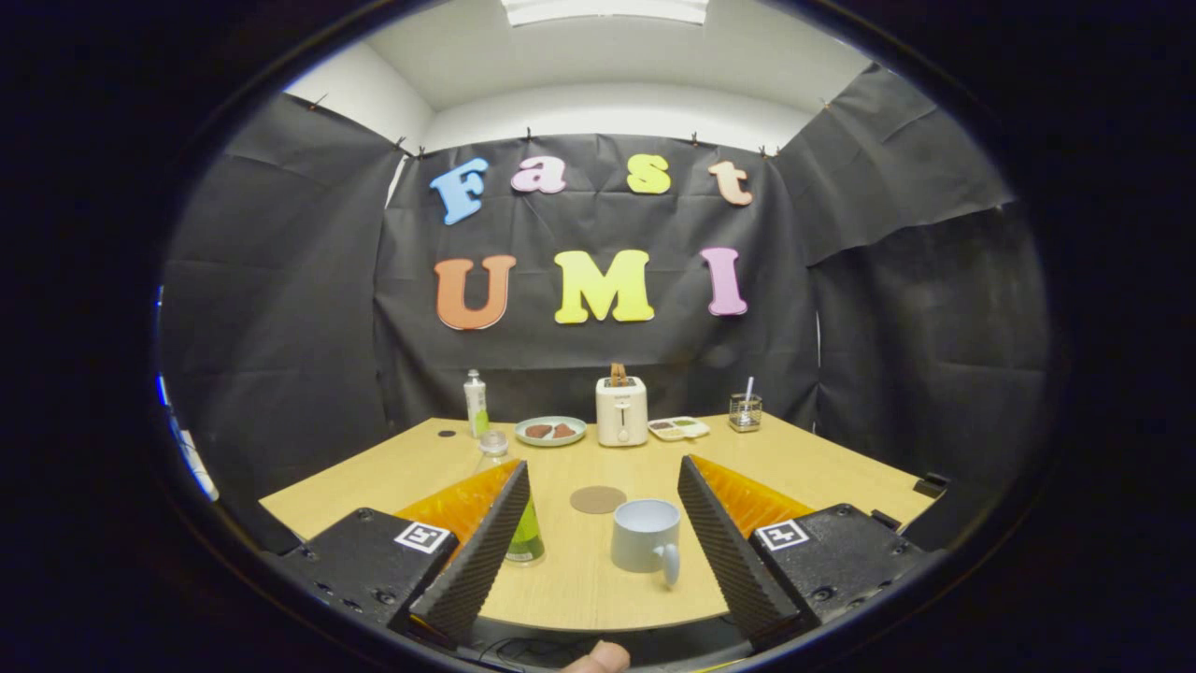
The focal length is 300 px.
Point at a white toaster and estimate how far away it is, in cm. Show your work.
Position in the image: (620, 410)
Edges: (597, 412), (647, 410)
Apparent size = sqrt((647 - 597)^2 + (412 - 410)^2) = 50 px
Physical size: about 12.3 cm
Depth = focal length * physical size / apparent size = 300 * 12.3 / 50 = 73.8 cm
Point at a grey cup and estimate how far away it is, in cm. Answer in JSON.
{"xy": [645, 535], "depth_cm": 24.6}
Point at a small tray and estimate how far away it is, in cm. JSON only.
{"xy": [679, 427], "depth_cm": 79.4}
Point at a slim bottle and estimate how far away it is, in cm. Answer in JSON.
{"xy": [476, 403], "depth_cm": 76.3}
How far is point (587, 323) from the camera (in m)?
1.035
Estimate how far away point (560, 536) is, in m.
0.331
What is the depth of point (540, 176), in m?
1.050
